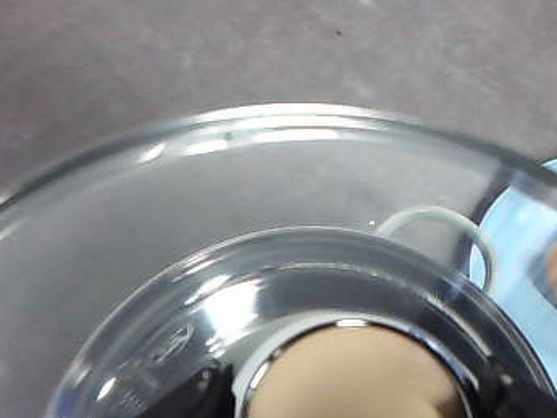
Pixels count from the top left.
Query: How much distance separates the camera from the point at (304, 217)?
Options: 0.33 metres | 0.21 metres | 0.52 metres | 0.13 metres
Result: 0.52 metres
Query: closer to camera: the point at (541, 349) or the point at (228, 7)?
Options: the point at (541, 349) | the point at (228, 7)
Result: the point at (541, 349)
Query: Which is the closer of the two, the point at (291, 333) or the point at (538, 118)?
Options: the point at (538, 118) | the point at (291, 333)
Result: the point at (291, 333)
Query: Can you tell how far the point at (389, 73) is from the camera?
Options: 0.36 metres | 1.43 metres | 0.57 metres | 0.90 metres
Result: 0.57 metres
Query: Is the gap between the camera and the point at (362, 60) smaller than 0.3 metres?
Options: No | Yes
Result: No
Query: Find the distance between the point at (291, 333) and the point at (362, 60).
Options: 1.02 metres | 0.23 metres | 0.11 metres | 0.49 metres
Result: 0.49 metres
